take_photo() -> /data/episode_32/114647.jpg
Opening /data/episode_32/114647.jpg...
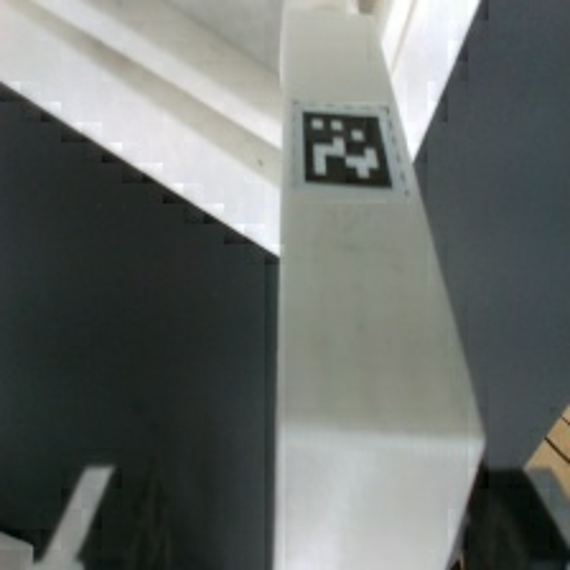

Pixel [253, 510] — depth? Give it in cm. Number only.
31.0

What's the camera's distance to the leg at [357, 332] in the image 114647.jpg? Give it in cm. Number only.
6.8

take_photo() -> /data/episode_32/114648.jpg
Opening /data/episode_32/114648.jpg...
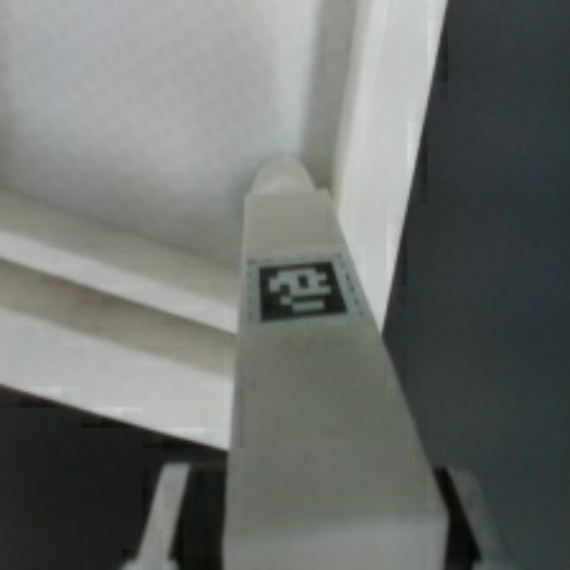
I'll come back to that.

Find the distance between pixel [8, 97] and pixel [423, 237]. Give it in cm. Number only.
18.8

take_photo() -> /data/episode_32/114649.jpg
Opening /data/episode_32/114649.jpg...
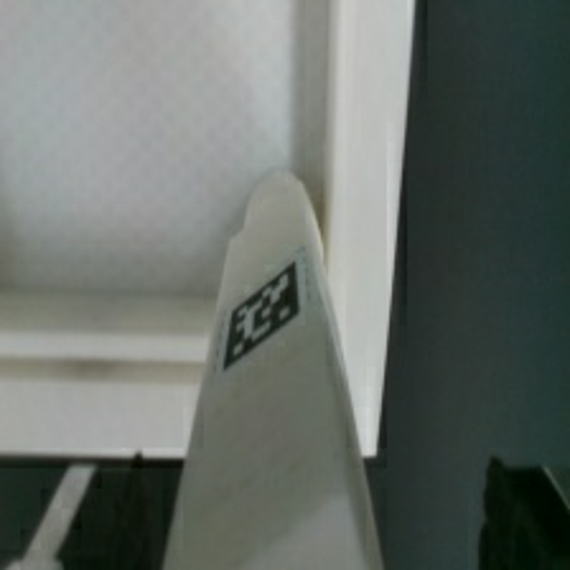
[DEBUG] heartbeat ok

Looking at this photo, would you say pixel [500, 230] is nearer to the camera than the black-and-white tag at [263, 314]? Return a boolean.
False

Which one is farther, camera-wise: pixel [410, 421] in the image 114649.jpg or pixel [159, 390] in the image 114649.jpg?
pixel [410, 421] in the image 114649.jpg

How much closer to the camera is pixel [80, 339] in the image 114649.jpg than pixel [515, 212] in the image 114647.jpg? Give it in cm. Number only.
4.3

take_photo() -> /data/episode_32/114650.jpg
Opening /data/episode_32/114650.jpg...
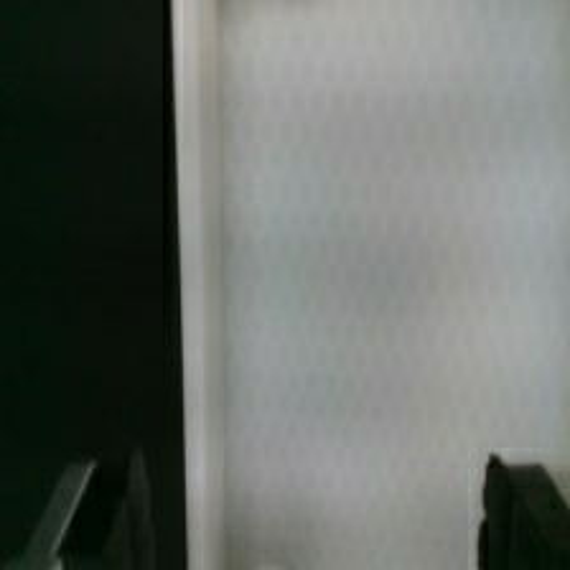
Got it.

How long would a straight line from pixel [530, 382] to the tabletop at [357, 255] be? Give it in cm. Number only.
6.7

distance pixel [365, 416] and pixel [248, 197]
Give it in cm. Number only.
6.3

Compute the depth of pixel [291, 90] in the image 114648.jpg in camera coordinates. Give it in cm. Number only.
17.6

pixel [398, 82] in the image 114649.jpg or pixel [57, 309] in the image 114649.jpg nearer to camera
pixel [398, 82] in the image 114649.jpg

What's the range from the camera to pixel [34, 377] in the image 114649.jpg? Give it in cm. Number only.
16.5

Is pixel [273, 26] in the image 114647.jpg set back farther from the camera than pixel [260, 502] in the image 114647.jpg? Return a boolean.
False

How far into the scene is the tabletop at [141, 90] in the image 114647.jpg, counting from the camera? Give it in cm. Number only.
16.1

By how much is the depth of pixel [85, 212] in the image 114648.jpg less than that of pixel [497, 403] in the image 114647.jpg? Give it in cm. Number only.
8.4

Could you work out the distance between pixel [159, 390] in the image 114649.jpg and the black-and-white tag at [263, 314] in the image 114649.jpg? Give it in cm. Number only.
8.5

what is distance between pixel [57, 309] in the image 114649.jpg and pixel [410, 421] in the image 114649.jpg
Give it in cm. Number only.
17.3

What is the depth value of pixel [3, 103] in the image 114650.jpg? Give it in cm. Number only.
14.6

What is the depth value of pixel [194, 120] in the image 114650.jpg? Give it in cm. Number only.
13.6

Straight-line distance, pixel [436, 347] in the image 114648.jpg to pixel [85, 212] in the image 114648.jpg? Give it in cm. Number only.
17.3

